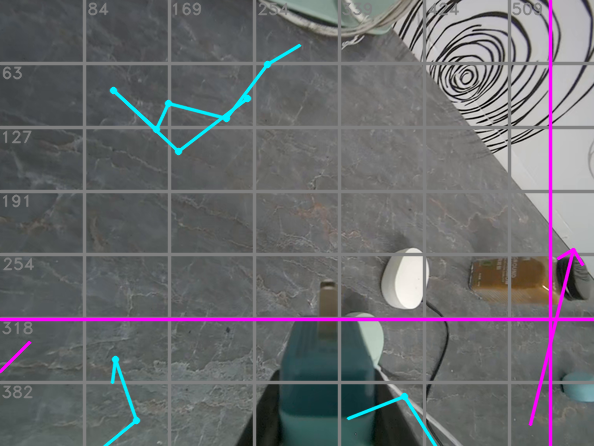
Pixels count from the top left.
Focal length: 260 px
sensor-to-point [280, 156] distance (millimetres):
241
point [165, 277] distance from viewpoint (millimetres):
187
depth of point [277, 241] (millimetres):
224
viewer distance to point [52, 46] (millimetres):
188
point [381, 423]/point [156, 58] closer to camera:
point [381, 423]
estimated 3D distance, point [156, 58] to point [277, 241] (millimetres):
160
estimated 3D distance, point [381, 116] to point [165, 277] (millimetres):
275
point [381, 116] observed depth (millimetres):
309
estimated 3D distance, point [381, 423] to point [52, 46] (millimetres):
267
